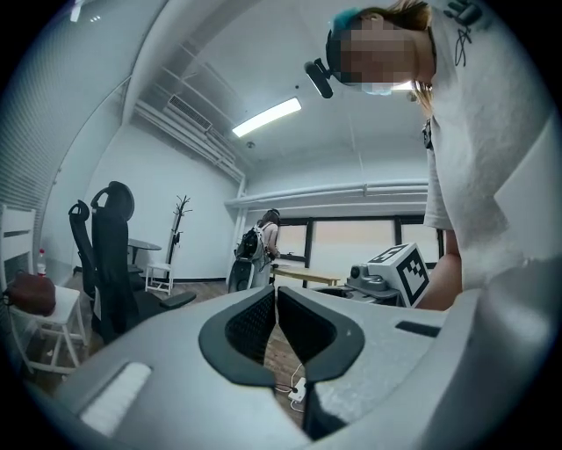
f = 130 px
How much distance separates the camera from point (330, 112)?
Approximately 1.863 metres.
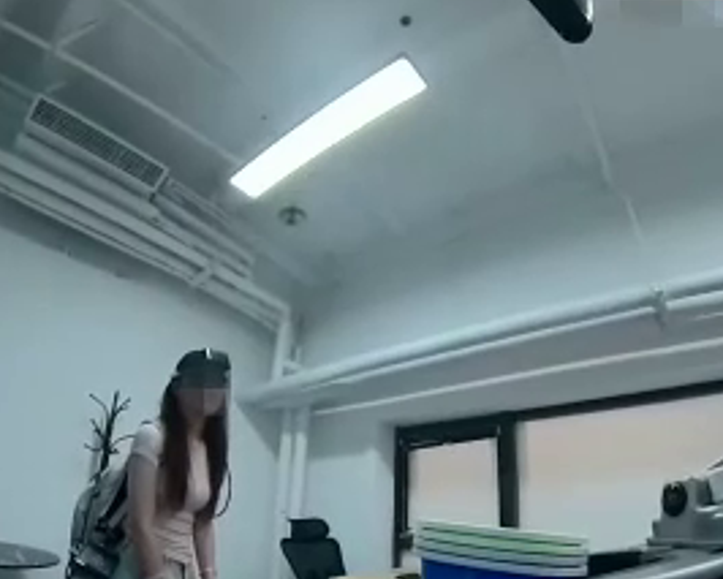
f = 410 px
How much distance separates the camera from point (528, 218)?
Approximately 2.820 metres.
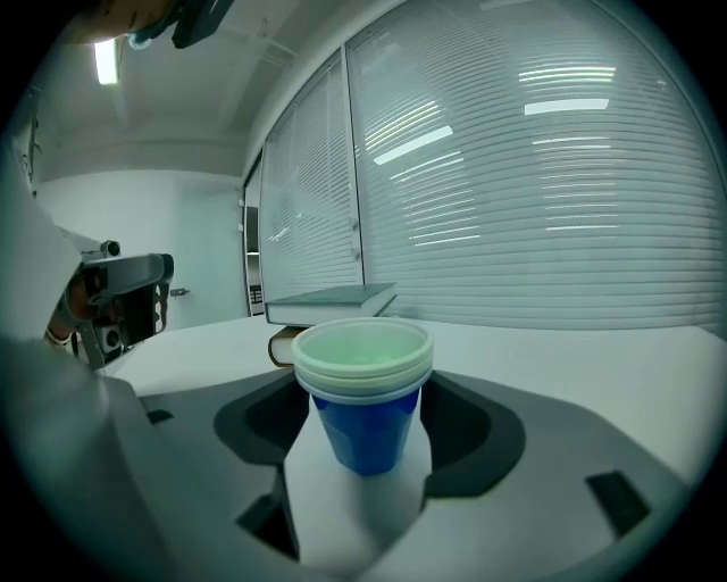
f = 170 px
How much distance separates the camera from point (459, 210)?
Approximately 0.353 metres.
